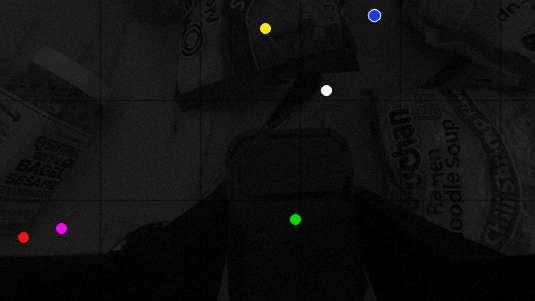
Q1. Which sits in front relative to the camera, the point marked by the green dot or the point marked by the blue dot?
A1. It looks like the point marked by the green dot is nearer.

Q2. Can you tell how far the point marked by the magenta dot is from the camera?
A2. About 17.0 cm from the camera.

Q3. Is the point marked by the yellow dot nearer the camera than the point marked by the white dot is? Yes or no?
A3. yes

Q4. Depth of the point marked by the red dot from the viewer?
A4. Somewhere near 16.8 cm.

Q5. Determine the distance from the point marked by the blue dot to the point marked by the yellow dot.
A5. Just about 11.4 cm.

